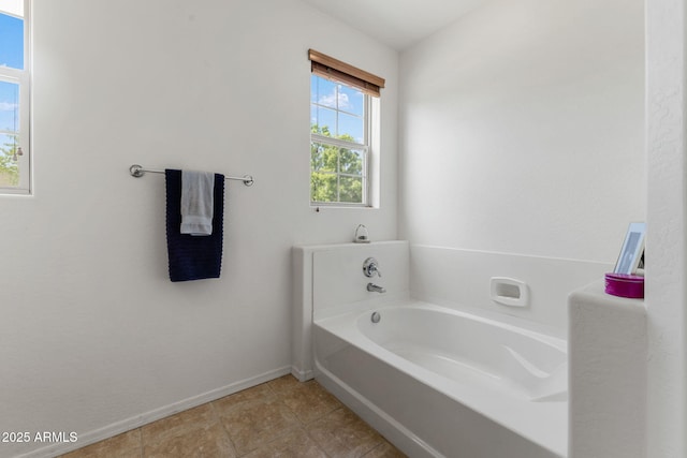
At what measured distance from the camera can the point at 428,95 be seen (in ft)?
8.22

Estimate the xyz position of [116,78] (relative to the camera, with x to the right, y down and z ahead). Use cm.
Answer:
(-115, -76, 152)

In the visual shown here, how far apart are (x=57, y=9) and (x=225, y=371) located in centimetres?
205

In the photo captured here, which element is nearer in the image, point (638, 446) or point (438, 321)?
point (638, 446)

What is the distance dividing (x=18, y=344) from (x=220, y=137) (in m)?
1.36

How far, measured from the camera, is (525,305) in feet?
6.27

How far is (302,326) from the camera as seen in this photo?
79.5 inches

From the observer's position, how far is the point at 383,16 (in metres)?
2.29

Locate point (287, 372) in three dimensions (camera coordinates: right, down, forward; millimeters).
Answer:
(-397, 1013, 2105)

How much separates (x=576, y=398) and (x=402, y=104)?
250 cm

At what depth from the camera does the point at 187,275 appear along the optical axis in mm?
1639

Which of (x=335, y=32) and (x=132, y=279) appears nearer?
(x=132, y=279)

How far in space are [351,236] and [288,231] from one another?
0.57m

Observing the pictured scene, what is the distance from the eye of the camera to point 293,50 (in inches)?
83.3

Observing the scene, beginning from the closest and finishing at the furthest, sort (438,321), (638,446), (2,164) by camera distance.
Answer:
(638,446) < (2,164) < (438,321)

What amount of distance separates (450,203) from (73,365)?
8.10 feet

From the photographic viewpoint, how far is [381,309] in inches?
89.7

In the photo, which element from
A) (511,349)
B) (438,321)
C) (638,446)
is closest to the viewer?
(638,446)

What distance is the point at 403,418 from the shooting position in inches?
55.3

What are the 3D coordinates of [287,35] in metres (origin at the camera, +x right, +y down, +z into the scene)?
(-0.39, -1.34, 2.08)

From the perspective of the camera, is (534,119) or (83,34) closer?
(83,34)

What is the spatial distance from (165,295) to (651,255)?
1.99 m

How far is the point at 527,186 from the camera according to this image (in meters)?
1.93
